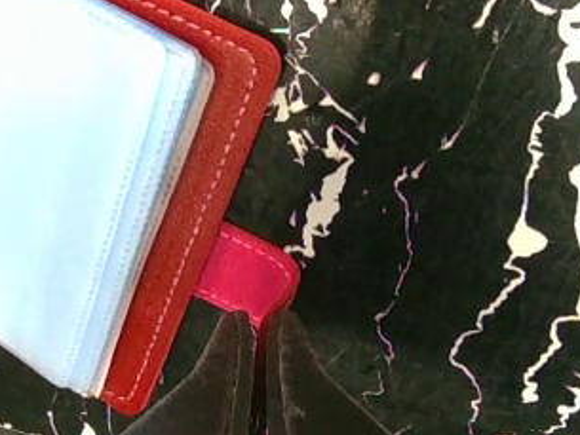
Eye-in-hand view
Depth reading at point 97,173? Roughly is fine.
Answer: roughly 15 cm
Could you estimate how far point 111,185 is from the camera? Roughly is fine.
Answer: roughly 15 cm
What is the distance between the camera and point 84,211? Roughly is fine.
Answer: roughly 16 cm
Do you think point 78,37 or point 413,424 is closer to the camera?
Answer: point 78,37
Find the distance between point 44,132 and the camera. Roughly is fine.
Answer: roughly 15 cm
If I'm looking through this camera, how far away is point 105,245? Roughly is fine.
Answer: roughly 16 cm
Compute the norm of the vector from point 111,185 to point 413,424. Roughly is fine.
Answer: roughly 9 cm
